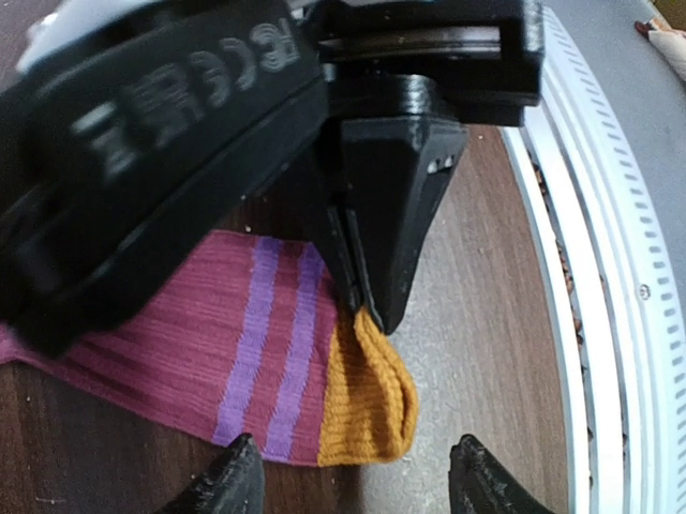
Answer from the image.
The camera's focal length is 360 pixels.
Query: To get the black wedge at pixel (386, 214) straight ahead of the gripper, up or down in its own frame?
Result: up
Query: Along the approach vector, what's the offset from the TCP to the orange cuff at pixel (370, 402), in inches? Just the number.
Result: 0.9
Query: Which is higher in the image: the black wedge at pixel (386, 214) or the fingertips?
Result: the black wedge at pixel (386, 214)
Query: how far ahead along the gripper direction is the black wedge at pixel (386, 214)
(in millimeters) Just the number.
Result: 26
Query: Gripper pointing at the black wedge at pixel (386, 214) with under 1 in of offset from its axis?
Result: nope
